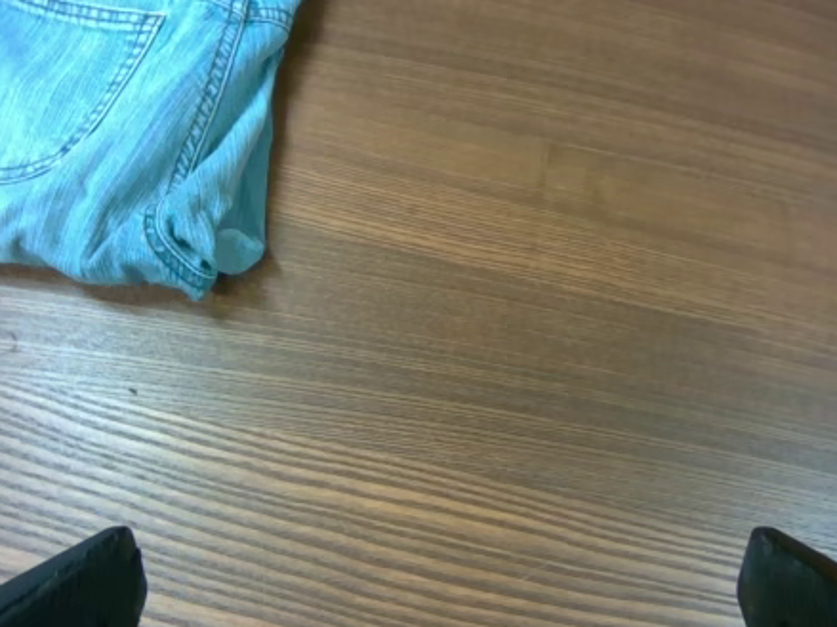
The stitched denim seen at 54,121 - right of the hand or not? no
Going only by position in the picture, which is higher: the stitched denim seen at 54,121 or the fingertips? the stitched denim seen at 54,121
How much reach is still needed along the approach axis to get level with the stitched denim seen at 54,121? 268 mm
